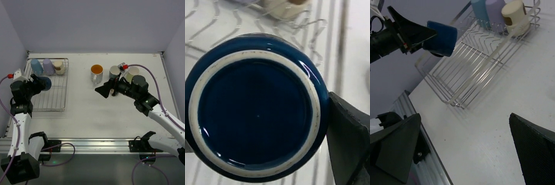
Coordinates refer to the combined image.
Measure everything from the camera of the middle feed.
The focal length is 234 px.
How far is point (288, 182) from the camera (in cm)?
34.9
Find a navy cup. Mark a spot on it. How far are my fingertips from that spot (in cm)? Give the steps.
Where the fingertips would meet: at (255, 106), depth ≈ 14.8 cm
Navy cup: at (255, 122), depth ≈ 12.3 cm
Ahead = object depth − fingertip depth = 12.3 − 14.8 = -2.5 cm
Right of the fingertips ≈ 0.1 cm
Down from the fingertips ≈ 0.4 cm
Straight-line distance = √(ahead² + right² + down²) = √((-2.5)² + 0.1² + 0.4²) = 2.5 cm
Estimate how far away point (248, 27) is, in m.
0.392
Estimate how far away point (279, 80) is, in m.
0.122
